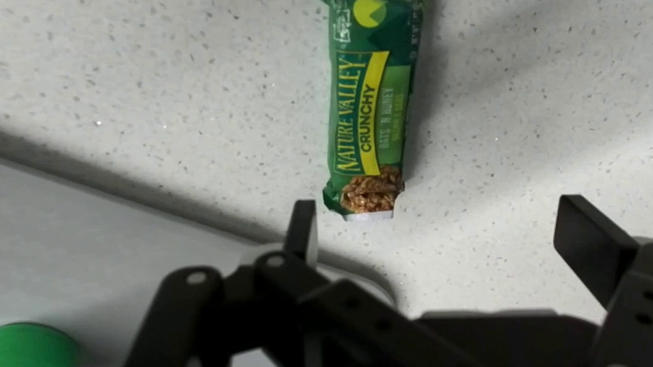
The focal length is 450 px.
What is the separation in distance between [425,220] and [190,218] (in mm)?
143

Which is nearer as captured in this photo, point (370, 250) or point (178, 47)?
point (178, 47)

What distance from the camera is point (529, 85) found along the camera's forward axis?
234mm

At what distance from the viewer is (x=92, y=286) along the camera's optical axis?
289mm

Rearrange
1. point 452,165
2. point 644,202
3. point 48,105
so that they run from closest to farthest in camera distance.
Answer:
point 48,105 → point 452,165 → point 644,202

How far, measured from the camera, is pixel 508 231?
0.972 feet

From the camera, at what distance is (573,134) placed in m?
0.255

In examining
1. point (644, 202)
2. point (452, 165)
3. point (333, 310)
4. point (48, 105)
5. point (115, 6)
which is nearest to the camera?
point (333, 310)

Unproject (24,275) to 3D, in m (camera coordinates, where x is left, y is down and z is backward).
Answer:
(0.179, 0.054, -0.279)

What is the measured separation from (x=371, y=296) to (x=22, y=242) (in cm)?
24.8

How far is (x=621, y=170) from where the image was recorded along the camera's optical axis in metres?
0.274

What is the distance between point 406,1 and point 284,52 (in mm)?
62

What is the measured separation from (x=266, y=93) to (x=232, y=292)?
5.21 inches

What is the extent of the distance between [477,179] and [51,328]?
0.287m

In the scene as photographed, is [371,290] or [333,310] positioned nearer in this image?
[333,310]

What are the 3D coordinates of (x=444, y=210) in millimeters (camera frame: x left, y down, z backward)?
(-75, 17, -280)

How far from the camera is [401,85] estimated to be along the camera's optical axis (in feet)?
0.692

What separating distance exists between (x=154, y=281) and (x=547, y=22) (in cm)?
26.9

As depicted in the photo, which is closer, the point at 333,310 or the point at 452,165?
the point at 333,310

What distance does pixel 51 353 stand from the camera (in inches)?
11.58

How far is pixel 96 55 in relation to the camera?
0.683 feet

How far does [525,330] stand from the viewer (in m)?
0.092

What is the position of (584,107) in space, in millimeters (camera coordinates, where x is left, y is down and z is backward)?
(-146, -43, -245)
